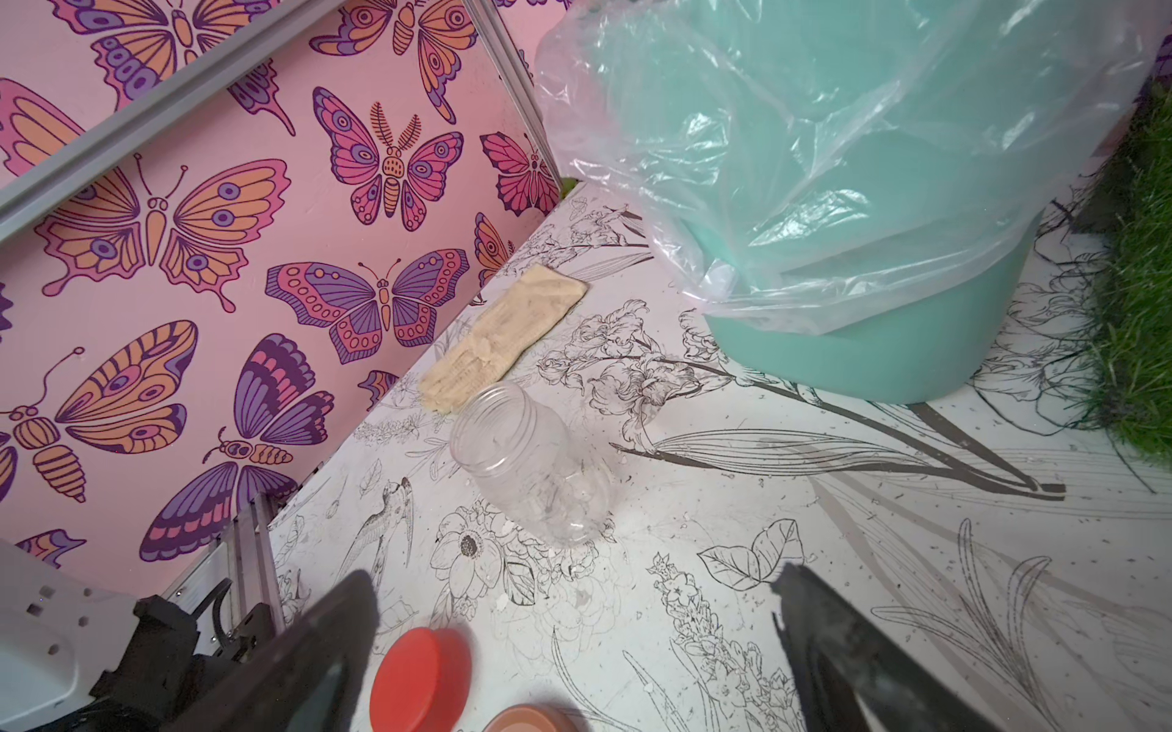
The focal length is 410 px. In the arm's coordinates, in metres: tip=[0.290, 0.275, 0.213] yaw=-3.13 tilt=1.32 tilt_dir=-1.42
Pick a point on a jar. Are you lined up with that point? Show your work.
Jar: at (543, 476)
Where the gripper would land if it went straight down: (755, 731)
Offset right in the image ≈ -0.084 m
Offset up in the image ≈ 0.114 m
Image right, in the arm's axes = (cos(yaw), sin(yaw)) = (cos(-3.13), sin(-3.13)) = (-1.000, -0.012)
Image up, in the arm's axes = (-sin(yaw), cos(yaw)) = (0.012, -1.000)
Move = offset right × image right + offset up × image up = -0.084 × (-1.000, -0.012) + 0.114 × (0.012, -1.000) = (0.085, -0.113) m
Goal = tip + move = (0.290, 0.275) + (0.085, -0.113) = (0.375, 0.162) m
Distance to move = √(0.085² + (-0.113)²) = 0.141 m
Lined up (within 0.02 m)? 0.141 ≥ 0.02, so no
